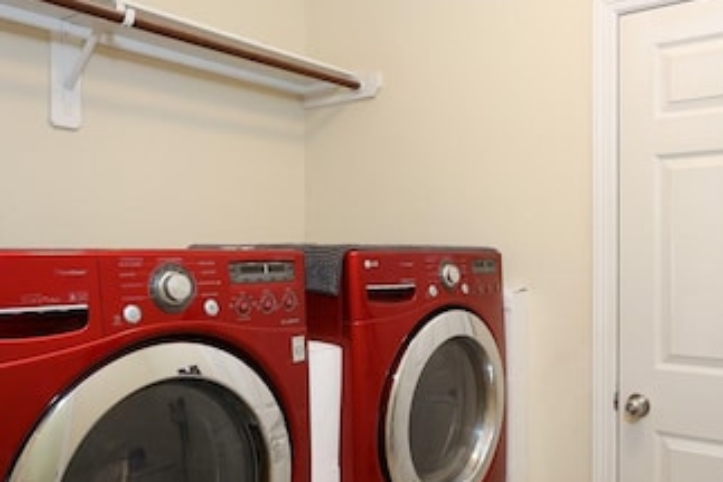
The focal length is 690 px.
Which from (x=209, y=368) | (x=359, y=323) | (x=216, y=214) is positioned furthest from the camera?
(x=216, y=214)

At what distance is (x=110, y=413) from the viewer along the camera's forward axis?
1.18 metres

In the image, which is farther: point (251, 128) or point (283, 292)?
point (251, 128)

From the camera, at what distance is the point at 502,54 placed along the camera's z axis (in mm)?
2153

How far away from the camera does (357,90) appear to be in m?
2.51

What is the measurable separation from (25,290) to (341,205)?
5.23 feet

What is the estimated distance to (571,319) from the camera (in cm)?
199

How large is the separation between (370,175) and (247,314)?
4.15ft

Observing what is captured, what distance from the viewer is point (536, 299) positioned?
2.06 meters

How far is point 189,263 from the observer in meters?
1.25

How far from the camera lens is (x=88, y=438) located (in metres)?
1.17

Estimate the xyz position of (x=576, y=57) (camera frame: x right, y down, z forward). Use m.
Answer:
(0.63, -0.54, 1.98)

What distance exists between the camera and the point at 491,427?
193cm

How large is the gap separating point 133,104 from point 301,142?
2.29 feet

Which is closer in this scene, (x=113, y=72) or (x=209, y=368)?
(x=209, y=368)

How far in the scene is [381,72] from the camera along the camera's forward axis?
97.0 inches

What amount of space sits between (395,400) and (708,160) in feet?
3.36

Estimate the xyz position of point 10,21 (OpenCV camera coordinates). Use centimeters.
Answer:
(-89, -56, 190)

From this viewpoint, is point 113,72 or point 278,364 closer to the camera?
point 278,364

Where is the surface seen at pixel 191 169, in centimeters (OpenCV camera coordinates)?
(-54, -23, 232)

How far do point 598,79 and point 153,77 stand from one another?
134 centimetres

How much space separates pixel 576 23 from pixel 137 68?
1.32 metres

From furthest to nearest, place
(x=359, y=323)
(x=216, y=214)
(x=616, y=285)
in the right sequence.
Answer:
(x=216, y=214) > (x=616, y=285) > (x=359, y=323)
